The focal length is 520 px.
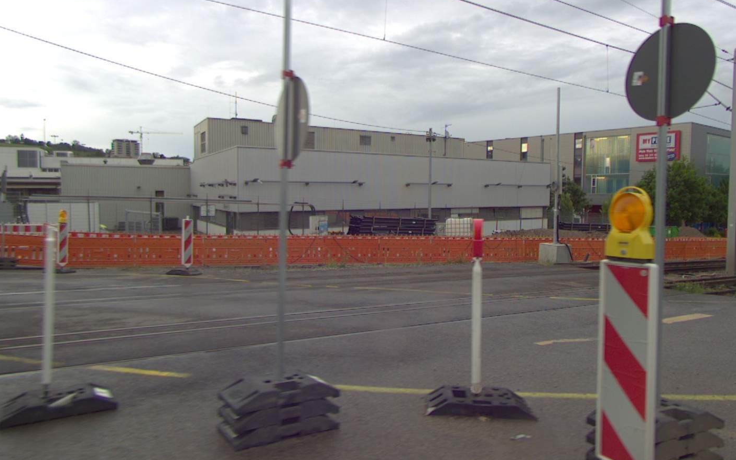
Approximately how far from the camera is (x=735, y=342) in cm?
673

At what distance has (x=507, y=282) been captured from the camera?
37.8ft

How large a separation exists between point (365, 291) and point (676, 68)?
7.13 meters

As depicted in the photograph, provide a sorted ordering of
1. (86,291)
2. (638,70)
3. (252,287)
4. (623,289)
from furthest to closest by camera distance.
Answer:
1. (252,287)
2. (86,291)
3. (638,70)
4. (623,289)

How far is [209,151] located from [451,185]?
21.9m

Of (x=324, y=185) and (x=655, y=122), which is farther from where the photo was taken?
(x=324, y=185)

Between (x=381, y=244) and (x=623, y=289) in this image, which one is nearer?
(x=623, y=289)

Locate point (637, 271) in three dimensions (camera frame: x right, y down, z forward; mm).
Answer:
(1355, 202, 2665)

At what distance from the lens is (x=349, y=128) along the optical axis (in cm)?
5765

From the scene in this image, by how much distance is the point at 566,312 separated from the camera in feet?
27.4

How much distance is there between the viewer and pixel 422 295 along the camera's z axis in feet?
31.4

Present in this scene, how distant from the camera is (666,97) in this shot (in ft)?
11.0

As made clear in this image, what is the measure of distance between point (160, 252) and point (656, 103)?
18707mm

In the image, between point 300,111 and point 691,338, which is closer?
point 300,111

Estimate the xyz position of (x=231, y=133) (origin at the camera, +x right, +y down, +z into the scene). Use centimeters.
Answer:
(-1335, -905, 4965)

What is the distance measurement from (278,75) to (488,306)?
6.07m

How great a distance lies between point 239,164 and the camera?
3604 cm

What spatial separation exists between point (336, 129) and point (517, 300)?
49.3m

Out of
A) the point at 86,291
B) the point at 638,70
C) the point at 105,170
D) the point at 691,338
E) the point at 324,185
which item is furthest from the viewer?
the point at 105,170

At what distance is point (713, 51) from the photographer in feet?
8.72

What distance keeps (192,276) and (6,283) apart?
141 inches

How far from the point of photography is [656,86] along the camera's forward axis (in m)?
3.27

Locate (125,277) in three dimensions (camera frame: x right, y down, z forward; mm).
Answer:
(-5045, 947, 10528)
